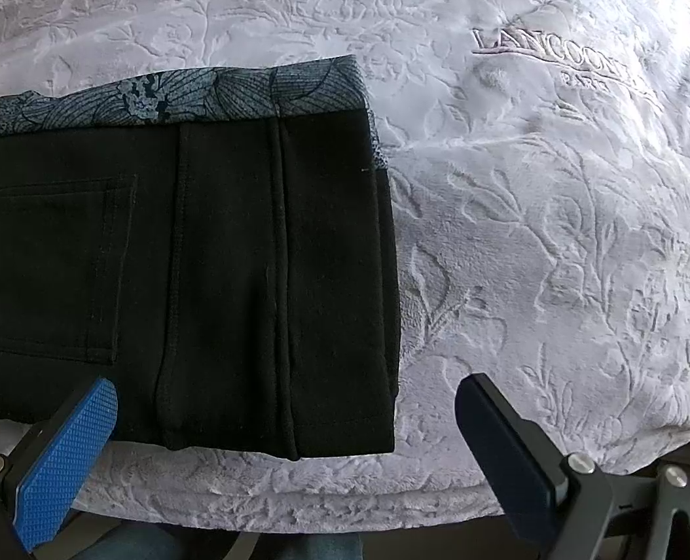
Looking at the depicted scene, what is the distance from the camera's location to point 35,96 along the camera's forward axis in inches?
6.91

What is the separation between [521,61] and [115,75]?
0.330m

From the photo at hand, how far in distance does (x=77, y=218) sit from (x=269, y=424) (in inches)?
5.59

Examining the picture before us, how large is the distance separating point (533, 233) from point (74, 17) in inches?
16.35

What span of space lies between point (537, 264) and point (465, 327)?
6.1cm

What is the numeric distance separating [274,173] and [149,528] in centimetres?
42.8

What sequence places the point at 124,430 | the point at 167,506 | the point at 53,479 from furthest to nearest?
the point at 167,506 > the point at 124,430 > the point at 53,479

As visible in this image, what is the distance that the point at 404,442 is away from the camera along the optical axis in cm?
21.6

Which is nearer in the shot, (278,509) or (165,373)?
(165,373)

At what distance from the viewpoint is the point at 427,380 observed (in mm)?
226

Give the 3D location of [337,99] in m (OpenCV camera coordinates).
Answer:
(-0.002, -0.086, 0.179)

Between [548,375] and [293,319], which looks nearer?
[293,319]

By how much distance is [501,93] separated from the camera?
273 millimetres

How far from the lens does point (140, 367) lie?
16.1 centimetres

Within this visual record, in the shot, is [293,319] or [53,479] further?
[293,319]

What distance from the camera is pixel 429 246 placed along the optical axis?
23.0 cm

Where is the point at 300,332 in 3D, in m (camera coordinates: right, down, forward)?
(-0.018, 0.022, 0.165)

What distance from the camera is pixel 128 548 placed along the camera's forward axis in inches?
12.26

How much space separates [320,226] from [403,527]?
0.203 meters

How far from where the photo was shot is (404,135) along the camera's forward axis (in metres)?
0.264

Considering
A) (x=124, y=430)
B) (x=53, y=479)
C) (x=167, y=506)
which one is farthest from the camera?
(x=167, y=506)

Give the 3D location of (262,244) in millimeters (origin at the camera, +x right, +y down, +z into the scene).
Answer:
(-36, -16, 177)

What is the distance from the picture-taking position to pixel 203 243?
0.582 feet
